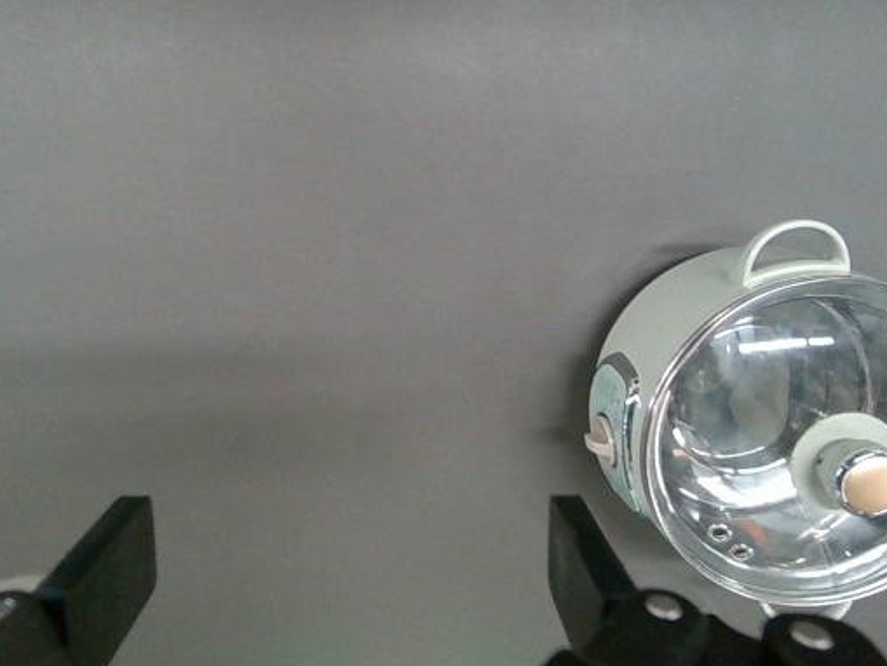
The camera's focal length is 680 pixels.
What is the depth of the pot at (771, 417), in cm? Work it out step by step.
Actual size ~ 26.4 cm
Edges: (759, 234), (759, 602)
Size in pixels = 602 - 234 = 368 px
Depth = focal length * actual size / size in pixels = 680 * 26.4 / 368 = 48.8 cm
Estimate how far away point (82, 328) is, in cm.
59.0
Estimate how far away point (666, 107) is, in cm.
54.7
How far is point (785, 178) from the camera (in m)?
0.56
